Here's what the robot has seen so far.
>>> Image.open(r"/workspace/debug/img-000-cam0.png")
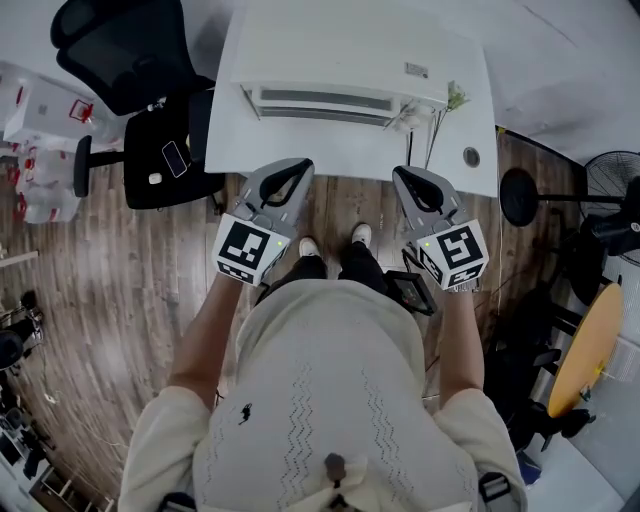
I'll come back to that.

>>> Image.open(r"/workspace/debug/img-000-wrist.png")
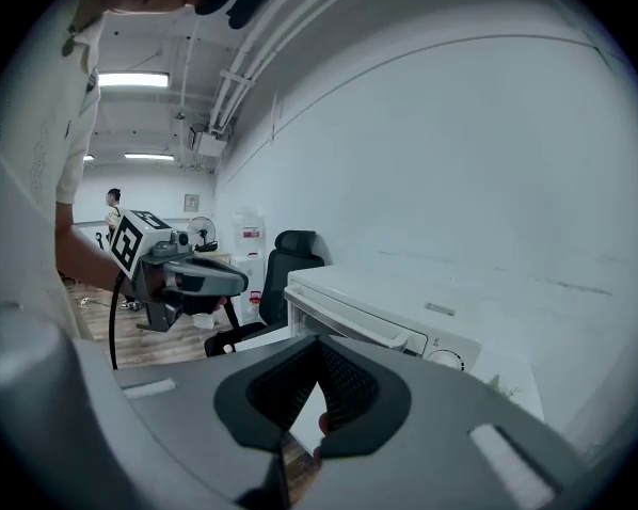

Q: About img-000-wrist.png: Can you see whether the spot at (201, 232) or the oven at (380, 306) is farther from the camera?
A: The spot at (201, 232) sits farther back.
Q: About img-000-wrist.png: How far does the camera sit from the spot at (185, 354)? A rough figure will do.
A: It's about 1141 mm away.
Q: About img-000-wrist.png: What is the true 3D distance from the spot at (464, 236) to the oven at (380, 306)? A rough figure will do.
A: The distance is about 498 mm.
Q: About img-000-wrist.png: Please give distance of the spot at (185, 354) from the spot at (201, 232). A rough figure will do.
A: About 3257 mm, straight-line.
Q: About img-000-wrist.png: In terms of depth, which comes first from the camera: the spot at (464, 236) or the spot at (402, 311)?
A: Should be the spot at (402, 311).
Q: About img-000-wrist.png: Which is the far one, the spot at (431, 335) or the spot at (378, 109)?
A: Probably the spot at (378, 109).
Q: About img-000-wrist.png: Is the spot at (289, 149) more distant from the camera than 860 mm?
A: Yes
